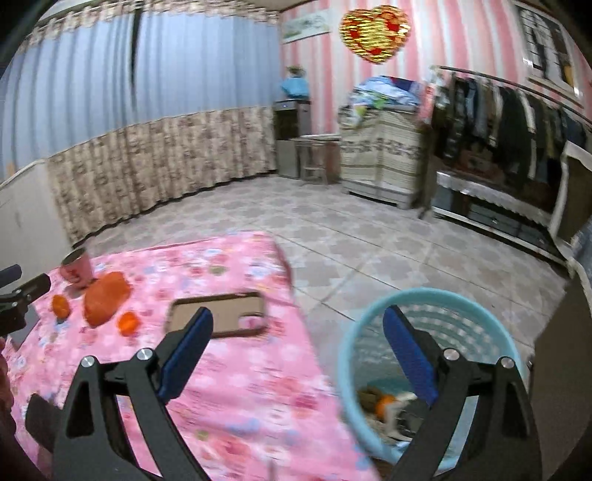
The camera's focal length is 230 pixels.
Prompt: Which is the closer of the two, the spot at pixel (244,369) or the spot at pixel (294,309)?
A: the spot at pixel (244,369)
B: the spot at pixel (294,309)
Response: A

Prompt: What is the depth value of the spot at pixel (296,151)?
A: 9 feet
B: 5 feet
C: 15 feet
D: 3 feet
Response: A

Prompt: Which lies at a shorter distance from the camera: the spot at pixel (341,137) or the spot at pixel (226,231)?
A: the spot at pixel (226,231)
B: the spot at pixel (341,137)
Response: A

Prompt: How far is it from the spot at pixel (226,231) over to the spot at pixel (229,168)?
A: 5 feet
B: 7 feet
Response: A

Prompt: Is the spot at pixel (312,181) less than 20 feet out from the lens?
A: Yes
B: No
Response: A

